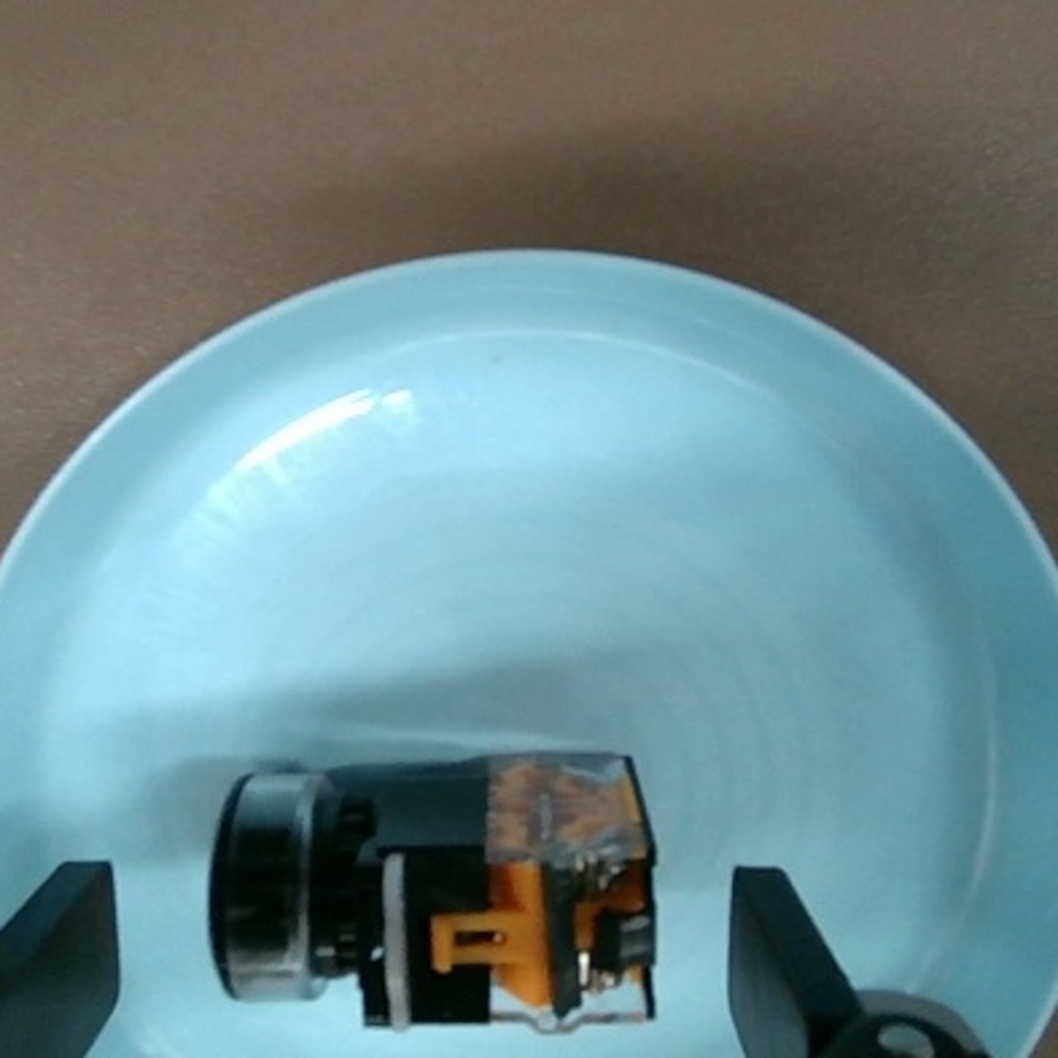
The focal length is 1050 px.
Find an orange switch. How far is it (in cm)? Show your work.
Pixel: (440, 897)
Endpoints: (211, 891), (652, 891)
Apparent size = 652 - 211 = 441 px
Physical size ≈ 6.5 cm
Distance = focal length · physical size / apparent size = 1050 · 6.5 / 441 = 15.5 cm
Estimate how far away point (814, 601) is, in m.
0.173
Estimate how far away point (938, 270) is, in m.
0.168
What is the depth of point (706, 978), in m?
0.188
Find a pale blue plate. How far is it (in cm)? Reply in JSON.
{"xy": [830, 488], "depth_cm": 16.7}
